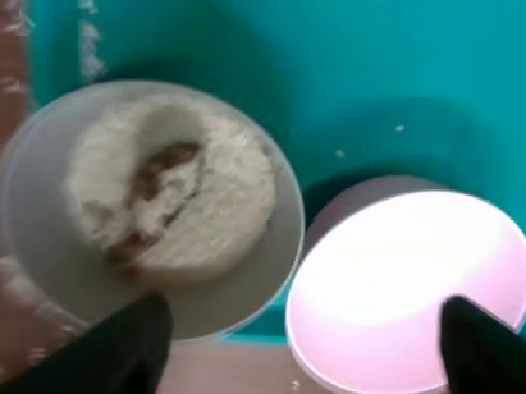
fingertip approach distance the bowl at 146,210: 0.087 m
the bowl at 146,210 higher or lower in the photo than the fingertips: Higher
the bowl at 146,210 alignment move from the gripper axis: Left: 0.071 m, then down: 0.028 m
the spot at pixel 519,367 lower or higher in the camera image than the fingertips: Lower
